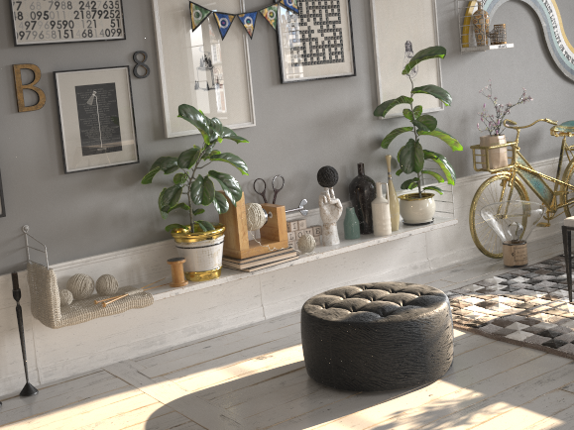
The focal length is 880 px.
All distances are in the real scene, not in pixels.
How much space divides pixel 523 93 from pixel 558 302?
1.80 metres

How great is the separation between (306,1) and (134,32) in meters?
1.17

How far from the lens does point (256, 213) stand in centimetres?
493

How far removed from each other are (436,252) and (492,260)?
421mm

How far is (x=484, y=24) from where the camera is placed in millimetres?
5888

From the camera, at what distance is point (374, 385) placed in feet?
13.1

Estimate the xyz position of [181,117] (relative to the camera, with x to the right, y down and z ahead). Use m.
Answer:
(-0.53, -0.49, 4.41)

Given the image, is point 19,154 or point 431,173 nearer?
point 19,154

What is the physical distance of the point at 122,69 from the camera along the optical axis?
183 inches

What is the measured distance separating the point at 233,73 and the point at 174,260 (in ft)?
3.76

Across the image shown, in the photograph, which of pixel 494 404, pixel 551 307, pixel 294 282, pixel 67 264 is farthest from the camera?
pixel 294 282

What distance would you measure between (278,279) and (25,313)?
5.05 feet

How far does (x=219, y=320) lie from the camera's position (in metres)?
5.16

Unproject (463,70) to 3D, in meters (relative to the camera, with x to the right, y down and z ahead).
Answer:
(1.26, -1.02, 6.15)

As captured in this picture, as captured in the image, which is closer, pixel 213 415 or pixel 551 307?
pixel 213 415

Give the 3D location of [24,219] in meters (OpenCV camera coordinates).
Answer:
(-1.32, 0.02, 4.47)

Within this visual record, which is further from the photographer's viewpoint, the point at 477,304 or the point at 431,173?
the point at 431,173

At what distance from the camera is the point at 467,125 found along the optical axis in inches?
245

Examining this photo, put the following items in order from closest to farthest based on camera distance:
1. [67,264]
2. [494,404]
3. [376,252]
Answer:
1. [494,404]
2. [67,264]
3. [376,252]

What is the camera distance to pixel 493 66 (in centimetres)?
632

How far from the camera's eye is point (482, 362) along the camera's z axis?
4282mm

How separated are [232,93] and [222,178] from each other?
1.93 ft

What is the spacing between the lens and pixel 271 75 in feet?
17.2
